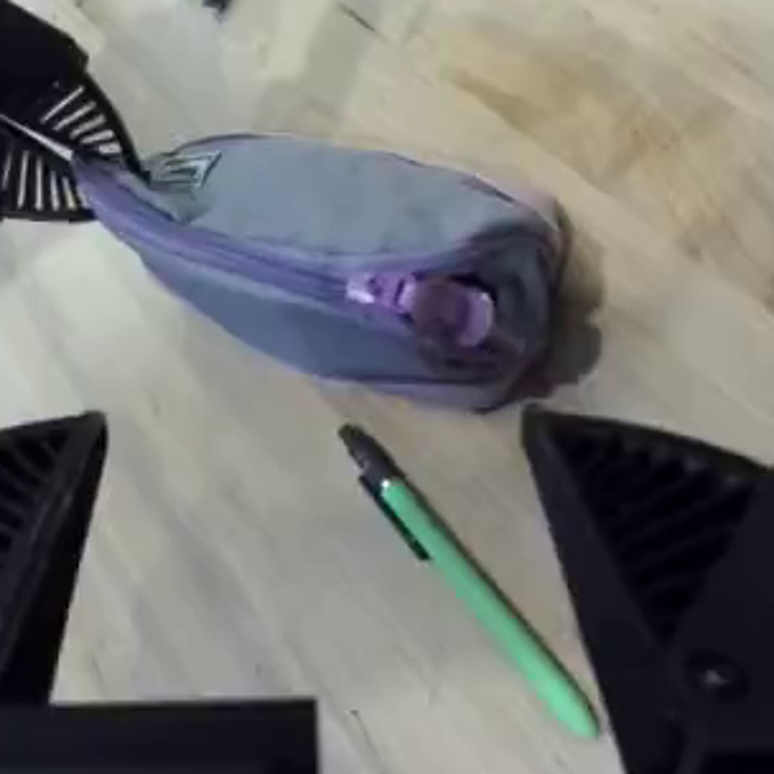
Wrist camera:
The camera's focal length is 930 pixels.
- What's the actual width across the bag? Answer in millimeters. Answer in JSON.
- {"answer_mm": 80}
- The green pen at pixel <385, 482> from the bag at pixel <370, 263>, distance? Answer in millimeters. Answer in JSON.
- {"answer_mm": 115}
- How long is the bag physically? Answer in millimeters. Answer in JSON.
- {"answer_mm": 186}
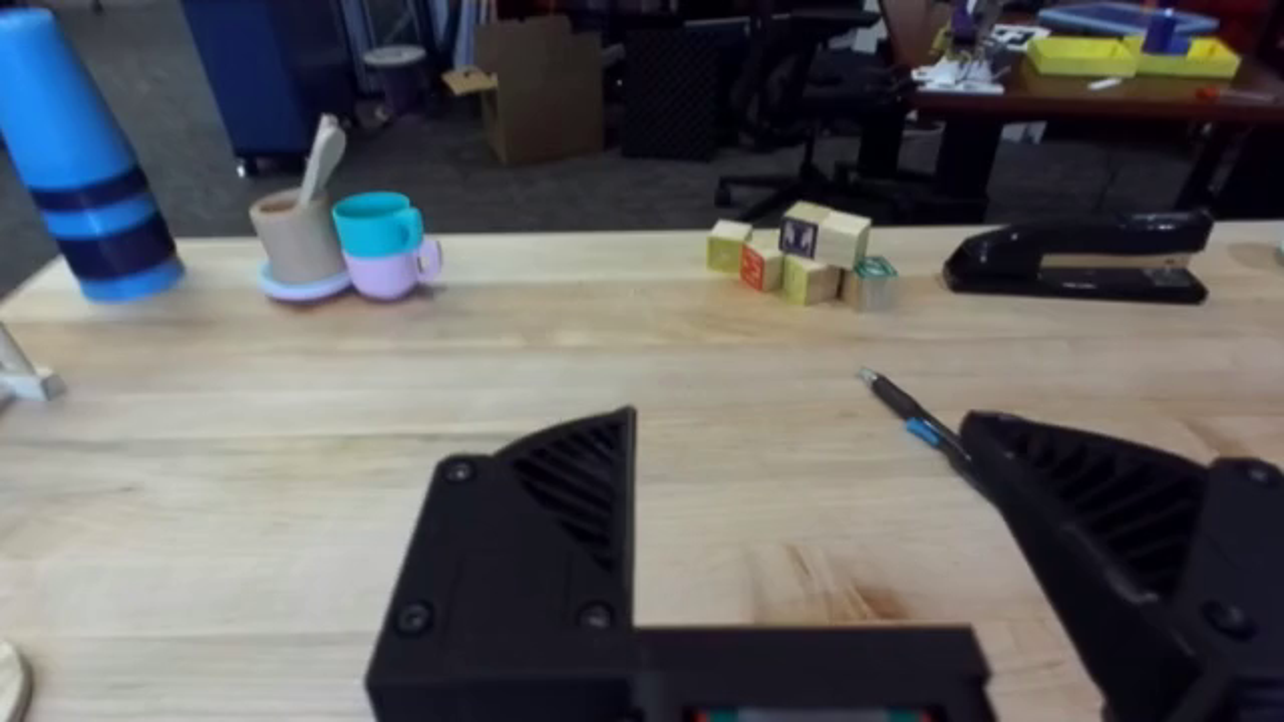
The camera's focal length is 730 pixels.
- What's the actual width across the black stapler at pixel <1116, 259>? Answer in millimeters. Answer in JSON.
- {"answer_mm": 59}
- How long is the black stapler at pixel <1116, 259> physically? Answer in millimeters. Answer in JSON.
- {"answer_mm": 164}
